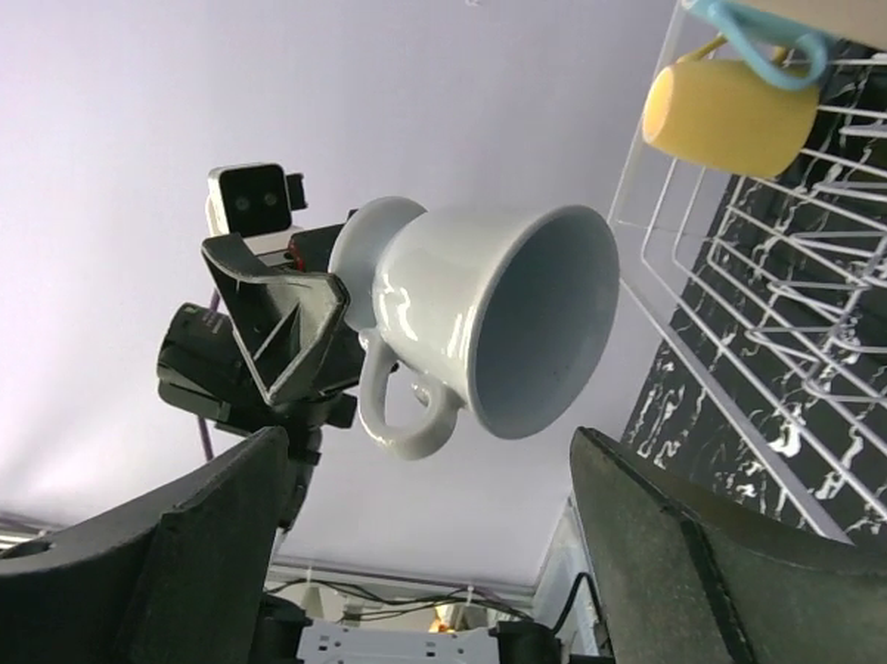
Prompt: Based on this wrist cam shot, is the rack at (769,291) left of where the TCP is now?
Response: No

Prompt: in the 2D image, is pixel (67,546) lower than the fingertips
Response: Yes

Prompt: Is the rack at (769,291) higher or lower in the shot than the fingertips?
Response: Higher

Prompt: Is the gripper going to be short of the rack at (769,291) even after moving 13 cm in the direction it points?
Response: Yes

